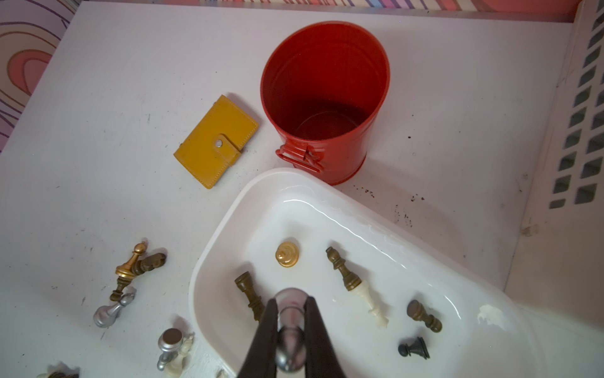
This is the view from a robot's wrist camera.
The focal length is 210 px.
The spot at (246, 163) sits 29 cm from the camera.
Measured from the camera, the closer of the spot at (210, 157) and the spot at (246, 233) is the spot at (246, 233).
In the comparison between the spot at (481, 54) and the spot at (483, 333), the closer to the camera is the spot at (483, 333).
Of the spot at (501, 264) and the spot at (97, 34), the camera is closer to the spot at (501, 264).
